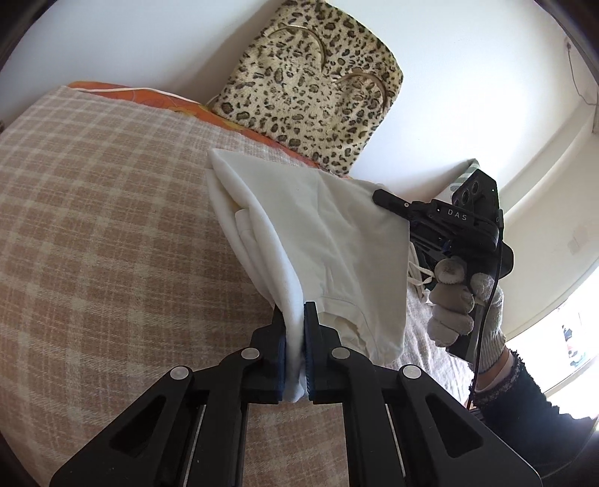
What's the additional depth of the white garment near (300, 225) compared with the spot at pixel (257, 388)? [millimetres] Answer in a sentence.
Behind the spot at pixel (257, 388), at a greater camera distance, sits the white garment near (300, 225), by 107 mm.
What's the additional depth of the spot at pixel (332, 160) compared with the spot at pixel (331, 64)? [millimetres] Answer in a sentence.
Behind the spot at pixel (331, 64), at a greater camera distance, sits the spot at pixel (332, 160), by 130 mm.
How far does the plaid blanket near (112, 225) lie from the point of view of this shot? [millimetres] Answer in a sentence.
The camera sees the plaid blanket near (112, 225) at a depth of 143 mm.
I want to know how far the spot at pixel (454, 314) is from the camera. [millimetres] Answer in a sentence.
The camera is separated from the spot at pixel (454, 314) by 176 mm.
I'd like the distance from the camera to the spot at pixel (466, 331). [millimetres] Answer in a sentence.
The range from the camera to the spot at pixel (466, 331) is 165 mm.
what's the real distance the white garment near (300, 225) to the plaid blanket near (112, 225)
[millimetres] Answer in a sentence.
From the white garment near (300, 225) to the plaid blanket near (112, 225) it is 152 mm.
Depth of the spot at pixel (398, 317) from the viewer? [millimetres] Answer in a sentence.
The spot at pixel (398, 317) sits 184 mm from the camera.
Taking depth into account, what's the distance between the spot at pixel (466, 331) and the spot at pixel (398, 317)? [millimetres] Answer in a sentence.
A string stretched from the spot at pixel (466, 331) to the spot at pixel (398, 317) would measure 76 mm.
